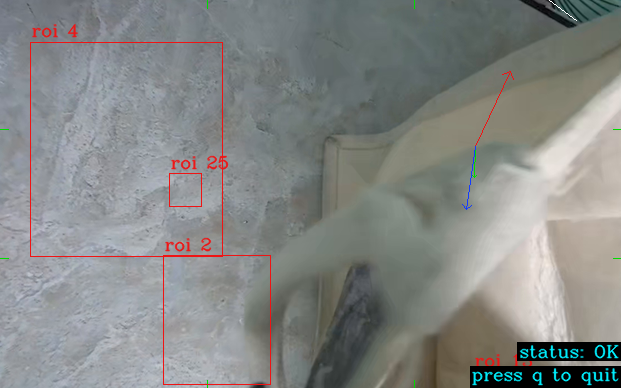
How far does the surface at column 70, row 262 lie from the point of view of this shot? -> Approx. 28.6 cm.
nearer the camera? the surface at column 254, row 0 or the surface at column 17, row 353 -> The surface at column 17, row 353.
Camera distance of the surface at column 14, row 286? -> Approx. 27.9 cm.
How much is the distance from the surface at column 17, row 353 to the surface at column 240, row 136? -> Approx. 19.1 cm.
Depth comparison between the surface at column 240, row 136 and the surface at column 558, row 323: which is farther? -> The surface at column 240, row 136.
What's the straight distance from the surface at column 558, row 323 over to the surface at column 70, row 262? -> Approx. 33.0 cm.
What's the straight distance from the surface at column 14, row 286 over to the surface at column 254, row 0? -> Approx. 25.9 cm.
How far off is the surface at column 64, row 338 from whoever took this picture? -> Approx. 28.2 cm.
